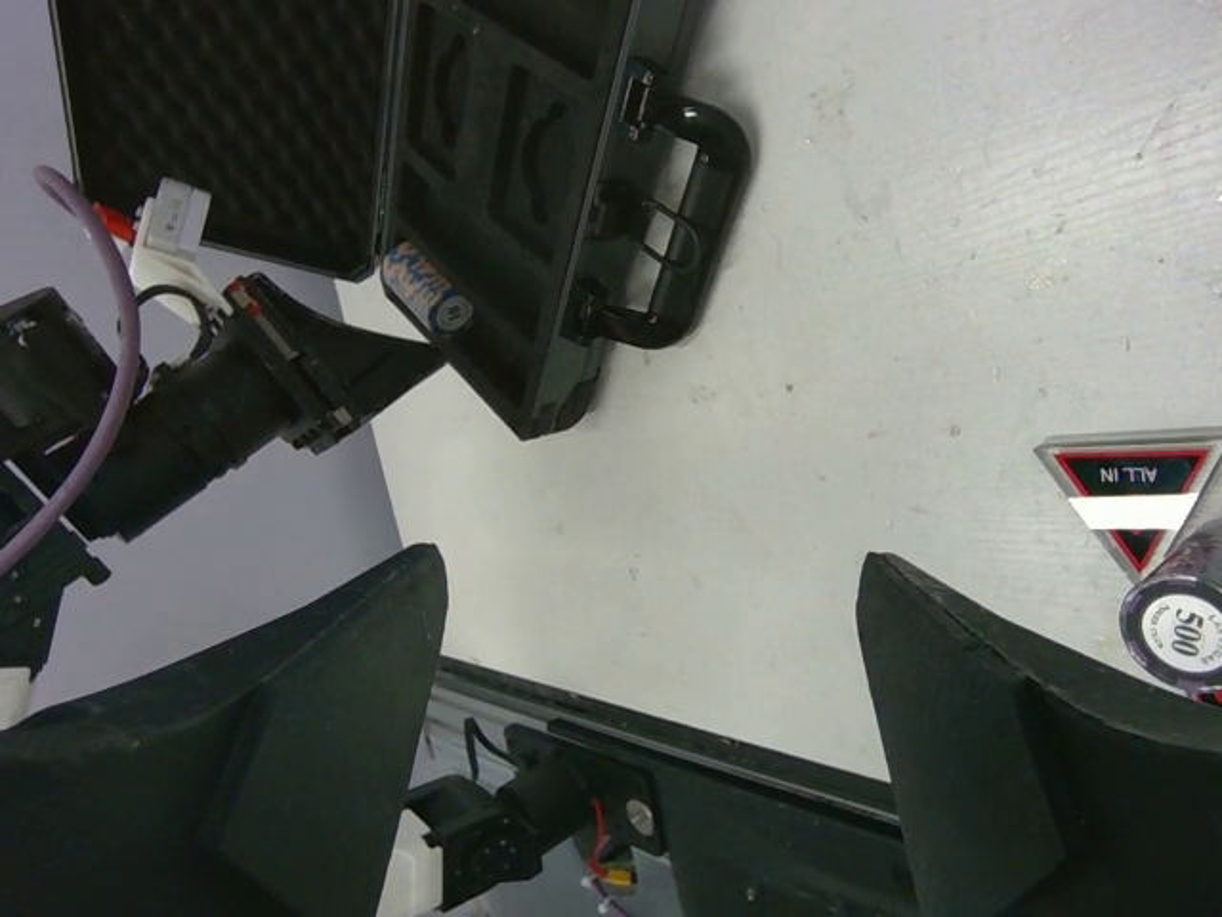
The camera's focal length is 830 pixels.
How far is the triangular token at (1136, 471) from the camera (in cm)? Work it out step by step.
True size ≈ 5.2 cm
Endpoints: (1080, 519), (1186, 430)
Apparent size = √((1186 - 1080)² + (519 - 430)²) = 138 px
Depth = focal length · true size / apparent size = 830 · 5.2 / 138 = 31.3 cm
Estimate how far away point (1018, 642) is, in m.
0.097
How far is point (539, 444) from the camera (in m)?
0.625
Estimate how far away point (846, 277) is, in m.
0.399
